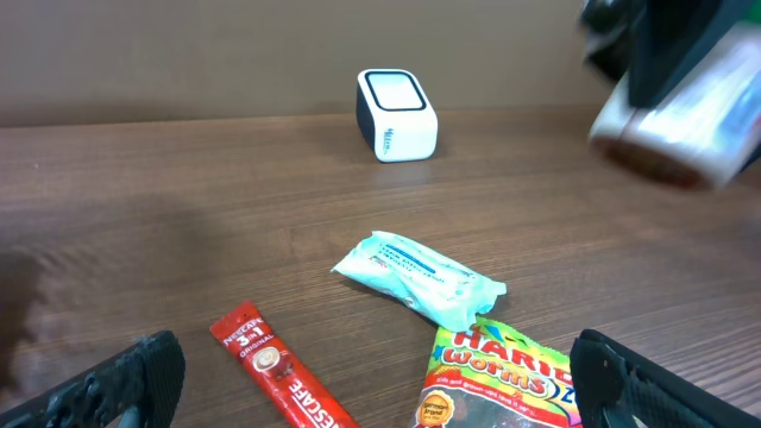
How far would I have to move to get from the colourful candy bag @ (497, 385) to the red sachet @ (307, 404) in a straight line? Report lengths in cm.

11.9 cm

